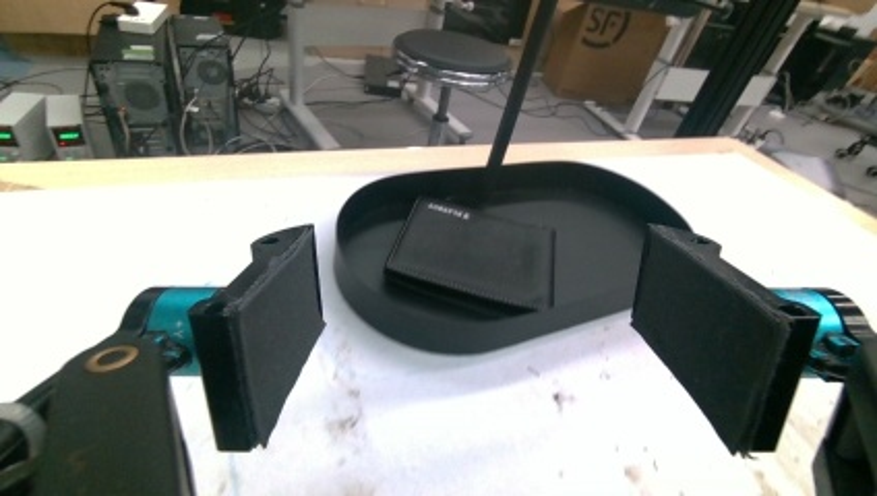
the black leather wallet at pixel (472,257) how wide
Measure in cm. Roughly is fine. My estimate is 11 cm.
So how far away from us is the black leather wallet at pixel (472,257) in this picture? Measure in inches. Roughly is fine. The camera is 12 in from the black leather wallet at pixel (472,257).
